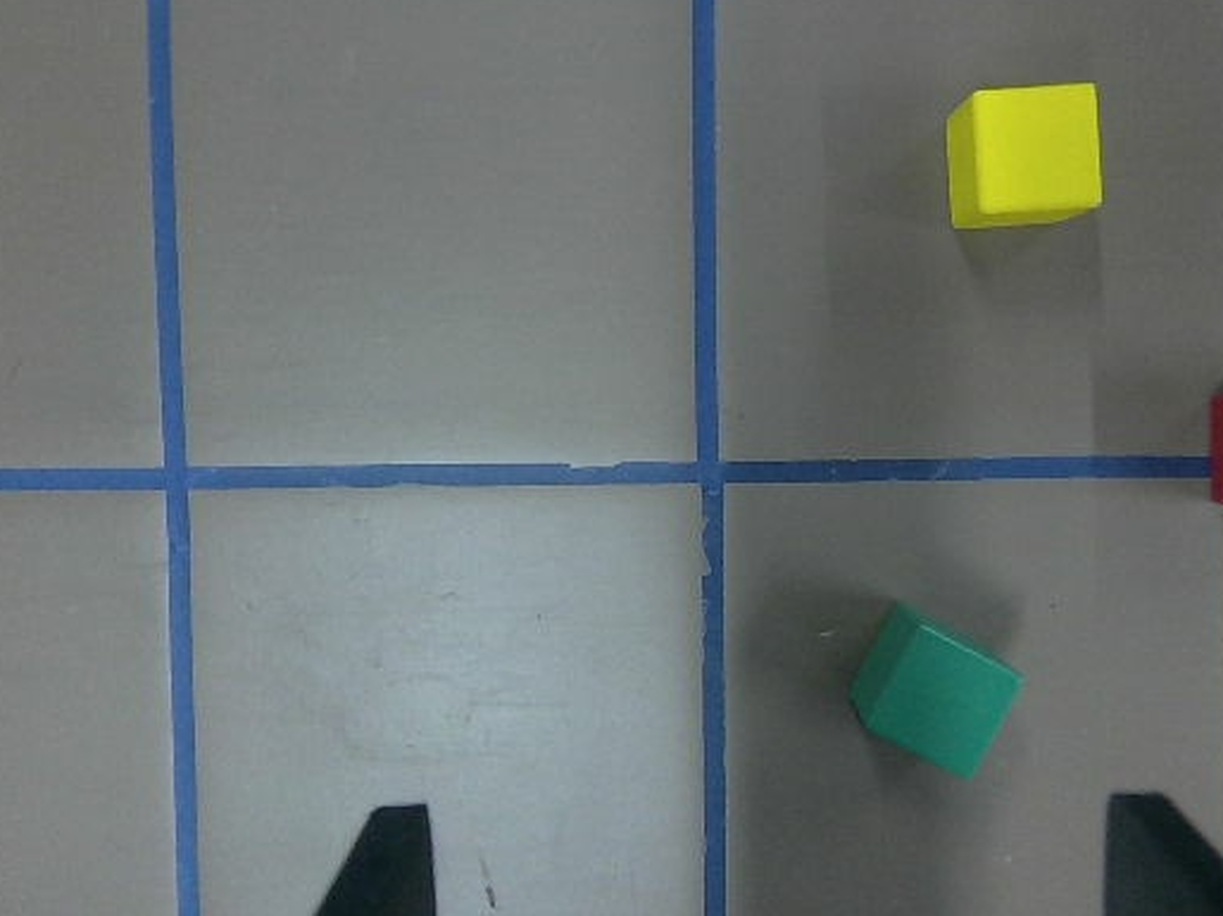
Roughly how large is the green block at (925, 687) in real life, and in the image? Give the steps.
Actual size ≈ 6.0 cm
Edges: (866, 657), (999, 725)
Apparent size = √((999 − 866)² + (725 − 657)²) = 149 px
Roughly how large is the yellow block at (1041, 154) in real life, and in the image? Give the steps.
Actual size ≈ 5.8 cm
Edges: (950, 160), (1097, 151)
Apparent size = √((1097 − 950)² + (160 − 151)²) = 147 px
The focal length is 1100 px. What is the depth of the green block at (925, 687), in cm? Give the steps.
Depth = focal length × actual size ÷ apparent size = 1100 × 6.0 ÷ 149 = 44.3 cm
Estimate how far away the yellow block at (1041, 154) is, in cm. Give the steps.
Depth = focal length × actual size ÷ apparent size = 1100 × 5.8 ÷ 147 = 43.4 cm
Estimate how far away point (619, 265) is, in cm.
48.4
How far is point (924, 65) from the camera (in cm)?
48.1
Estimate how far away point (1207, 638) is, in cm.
49.5
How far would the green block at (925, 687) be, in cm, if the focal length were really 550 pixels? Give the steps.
Depth = focal length × actual size ÷ apparent size = 550 × 6.0 ÷ 149 = 22.1 cm
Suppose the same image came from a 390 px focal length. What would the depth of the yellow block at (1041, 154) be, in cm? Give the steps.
Depth = focal length × actual size ÷ apparent size = 390 × 5.8 ÷ 147 = 15.4 cm
